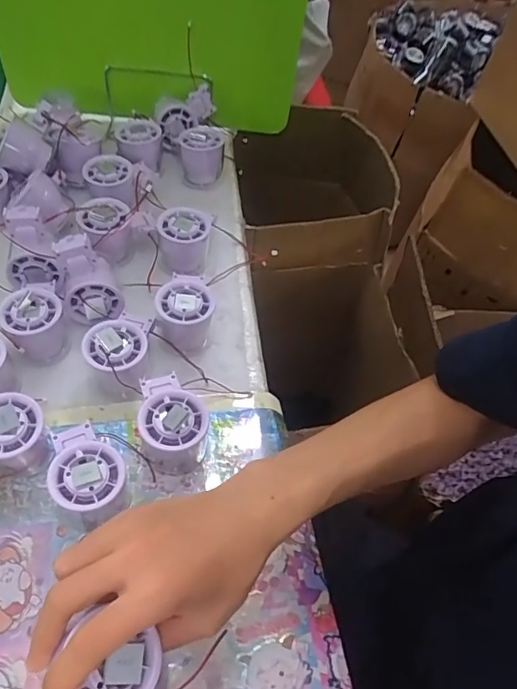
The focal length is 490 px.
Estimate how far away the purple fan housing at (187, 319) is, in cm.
49.6
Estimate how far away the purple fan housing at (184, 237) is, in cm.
55.4
